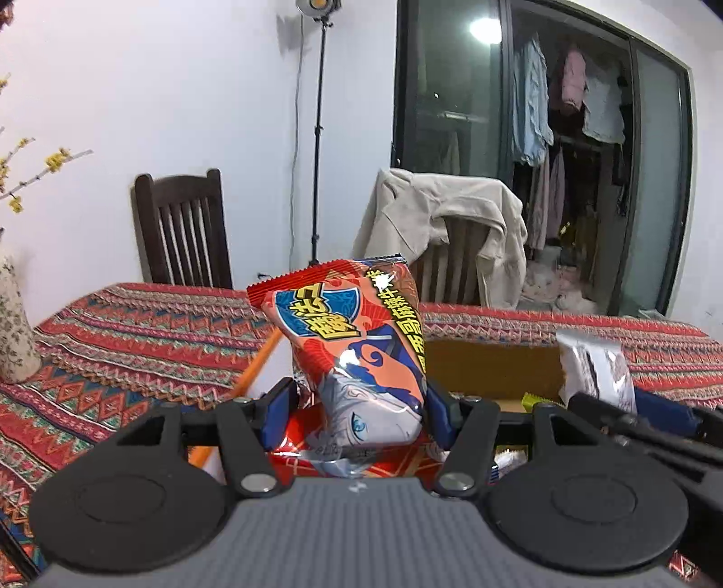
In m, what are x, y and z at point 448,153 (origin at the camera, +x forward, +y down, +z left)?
(1.799, -0.862, -0.521)

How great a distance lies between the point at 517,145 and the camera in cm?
213.2

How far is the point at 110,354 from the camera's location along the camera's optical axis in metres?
0.36

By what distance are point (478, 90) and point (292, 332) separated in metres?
2.07

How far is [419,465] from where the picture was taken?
0.12 metres

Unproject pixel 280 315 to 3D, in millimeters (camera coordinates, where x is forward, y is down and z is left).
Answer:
(158, 7, 37)

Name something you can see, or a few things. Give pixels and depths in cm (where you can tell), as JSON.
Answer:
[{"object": "open cardboard box", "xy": [488, 367], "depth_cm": 32.1}, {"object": "flower vase", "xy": [14, 330]}]

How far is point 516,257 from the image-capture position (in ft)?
3.38

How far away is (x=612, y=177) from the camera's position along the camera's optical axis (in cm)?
275.2

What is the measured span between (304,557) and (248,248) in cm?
137.6

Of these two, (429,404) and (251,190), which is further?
(251,190)

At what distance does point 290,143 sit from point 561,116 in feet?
7.67

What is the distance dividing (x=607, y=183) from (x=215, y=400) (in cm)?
411.3

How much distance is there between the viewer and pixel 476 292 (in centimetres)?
111.1

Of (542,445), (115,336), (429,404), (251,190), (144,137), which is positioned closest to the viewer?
(542,445)

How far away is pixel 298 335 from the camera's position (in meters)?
0.15

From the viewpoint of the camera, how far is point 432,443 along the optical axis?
12.2 centimetres

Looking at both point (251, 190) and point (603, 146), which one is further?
point (603, 146)
